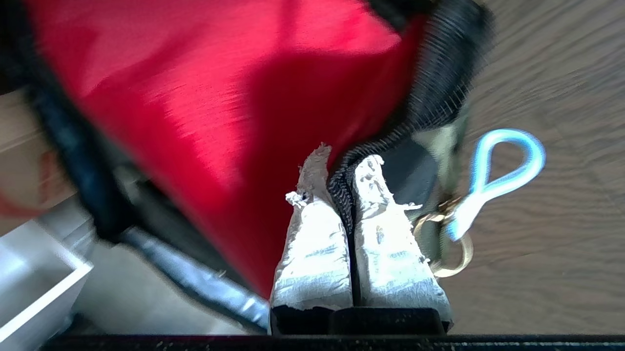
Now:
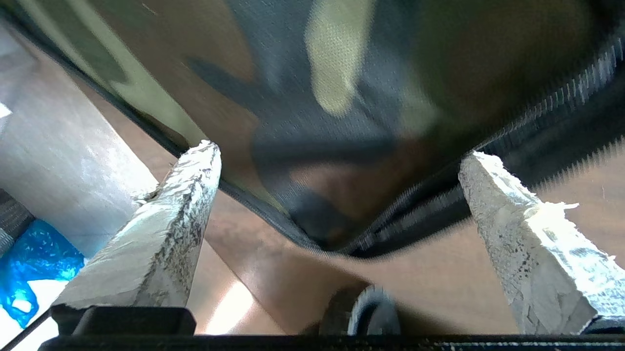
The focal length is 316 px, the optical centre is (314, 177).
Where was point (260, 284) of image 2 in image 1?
out of view
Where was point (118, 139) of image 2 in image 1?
hidden
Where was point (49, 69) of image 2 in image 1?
hidden
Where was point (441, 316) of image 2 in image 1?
out of view
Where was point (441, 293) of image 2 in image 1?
out of view
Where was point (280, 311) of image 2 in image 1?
out of view
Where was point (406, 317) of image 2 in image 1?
out of view
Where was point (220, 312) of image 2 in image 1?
out of view
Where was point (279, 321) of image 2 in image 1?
out of view
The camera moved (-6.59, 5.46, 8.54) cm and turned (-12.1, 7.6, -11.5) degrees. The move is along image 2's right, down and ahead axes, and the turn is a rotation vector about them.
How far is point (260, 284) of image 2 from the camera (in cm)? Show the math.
Same point in image 1: out of view, so can't triangulate
Depth by eye ≈ 73.7 cm
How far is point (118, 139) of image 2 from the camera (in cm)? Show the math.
Same point in image 1: hidden, so can't triangulate
Depth by eye ≈ 64.7 cm
